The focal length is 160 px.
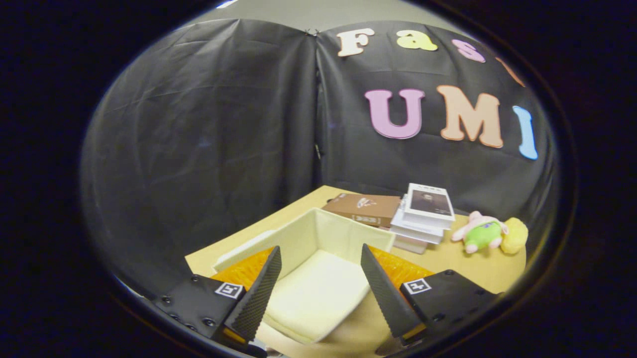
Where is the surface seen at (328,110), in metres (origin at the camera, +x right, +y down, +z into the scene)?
(0.039, -0.541, 0.931)

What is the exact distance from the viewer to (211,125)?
495 mm

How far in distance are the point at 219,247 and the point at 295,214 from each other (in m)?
0.351

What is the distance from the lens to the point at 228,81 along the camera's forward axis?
1.547ft

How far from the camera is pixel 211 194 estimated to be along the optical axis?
1.848ft

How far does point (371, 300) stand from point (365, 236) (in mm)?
184

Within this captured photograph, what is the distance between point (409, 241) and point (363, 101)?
865 mm

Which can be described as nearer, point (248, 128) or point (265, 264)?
point (265, 264)

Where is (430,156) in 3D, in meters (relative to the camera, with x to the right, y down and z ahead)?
(0.548, -0.170, 0.691)

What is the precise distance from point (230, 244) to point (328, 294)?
39.0 cm

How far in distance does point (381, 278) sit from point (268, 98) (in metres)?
0.867

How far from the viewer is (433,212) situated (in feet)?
1.347

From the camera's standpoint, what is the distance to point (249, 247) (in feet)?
0.799

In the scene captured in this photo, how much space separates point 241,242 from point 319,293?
1.120ft

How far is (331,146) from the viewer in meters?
0.995

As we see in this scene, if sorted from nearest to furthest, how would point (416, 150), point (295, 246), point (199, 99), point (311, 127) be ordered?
point (295, 246) → point (199, 99) → point (416, 150) → point (311, 127)

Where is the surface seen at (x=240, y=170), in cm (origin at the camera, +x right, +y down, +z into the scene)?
(-36.5, -7.7, 65.7)

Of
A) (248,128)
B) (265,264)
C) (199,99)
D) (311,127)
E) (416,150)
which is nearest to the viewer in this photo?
(265,264)

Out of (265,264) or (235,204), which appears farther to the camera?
(235,204)

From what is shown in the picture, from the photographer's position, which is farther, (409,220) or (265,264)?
(409,220)

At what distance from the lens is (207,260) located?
14.71 inches

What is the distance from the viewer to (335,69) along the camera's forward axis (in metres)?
0.828

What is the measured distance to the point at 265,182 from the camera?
781mm
